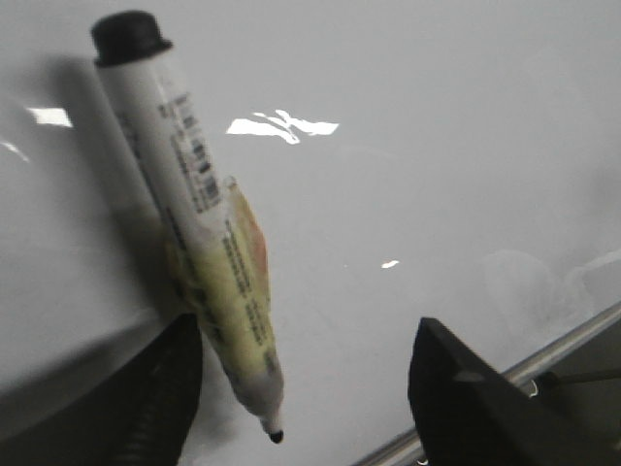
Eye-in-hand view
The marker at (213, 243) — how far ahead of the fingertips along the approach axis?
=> 0.005 metres
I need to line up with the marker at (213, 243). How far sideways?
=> left: 0.022 metres
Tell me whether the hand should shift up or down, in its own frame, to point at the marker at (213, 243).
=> up
